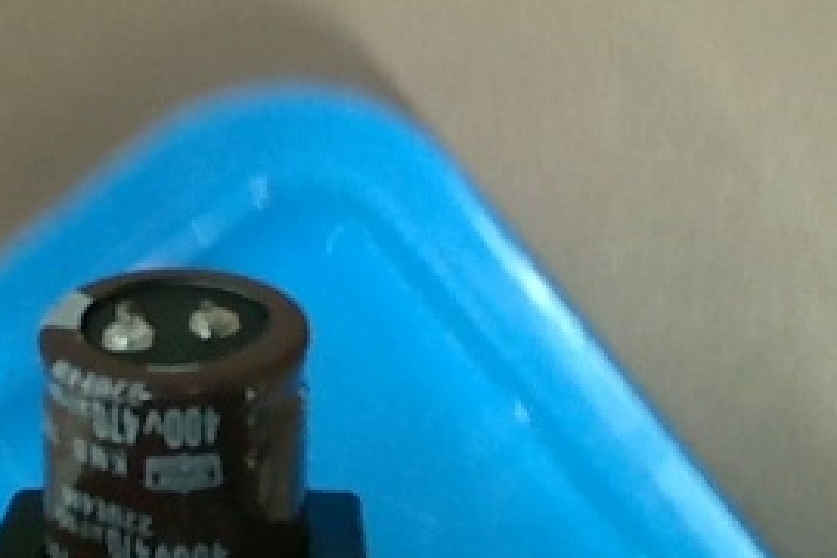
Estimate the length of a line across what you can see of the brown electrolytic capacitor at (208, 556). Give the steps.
True span: about 2.8 cm
Edge pixels: (51, 556), (302, 556)
Span in pixels = 302 - 51 = 251 px
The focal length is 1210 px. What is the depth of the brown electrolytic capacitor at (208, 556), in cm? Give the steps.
Depth = focal length * true span / span in pixels = 1210 * 2.8 / 251 = 13.5 cm
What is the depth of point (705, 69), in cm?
22.4
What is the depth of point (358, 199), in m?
0.206
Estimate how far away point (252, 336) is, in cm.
13.5
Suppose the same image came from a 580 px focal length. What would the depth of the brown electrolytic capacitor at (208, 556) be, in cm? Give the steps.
Depth = focal length * true span / span in pixels = 580 * 2.8 / 251 = 6.5 cm
